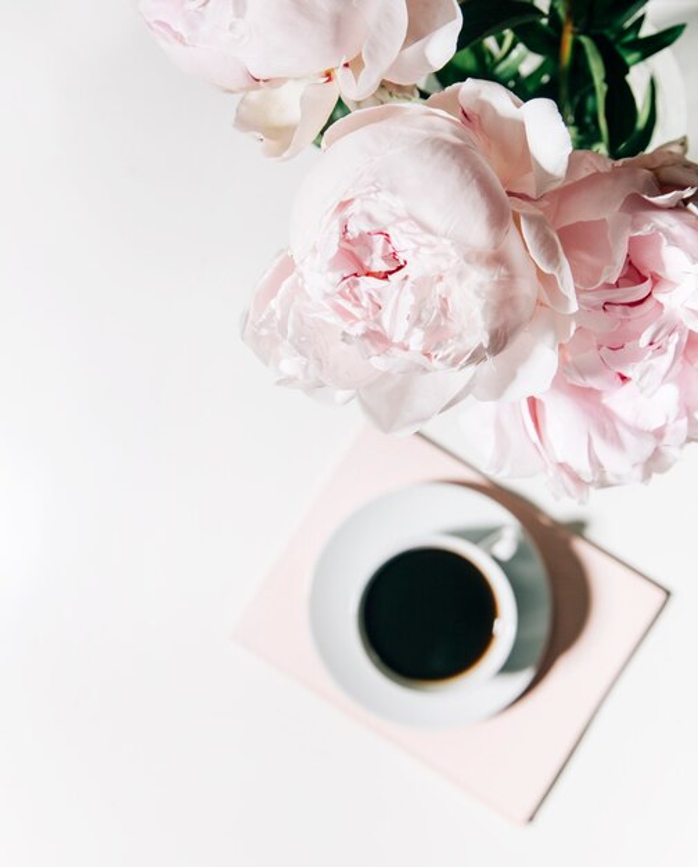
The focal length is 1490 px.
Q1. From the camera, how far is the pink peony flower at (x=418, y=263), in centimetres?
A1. approximately 54.1 cm

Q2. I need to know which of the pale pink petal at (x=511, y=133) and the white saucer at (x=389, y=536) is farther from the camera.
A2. the white saucer

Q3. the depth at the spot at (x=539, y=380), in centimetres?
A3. approximately 54.1 cm

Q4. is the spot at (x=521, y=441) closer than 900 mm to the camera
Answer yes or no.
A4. yes

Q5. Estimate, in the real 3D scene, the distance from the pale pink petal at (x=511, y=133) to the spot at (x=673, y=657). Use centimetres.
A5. approximately 48.5 cm

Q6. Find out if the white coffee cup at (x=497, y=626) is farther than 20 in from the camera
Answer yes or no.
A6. yes

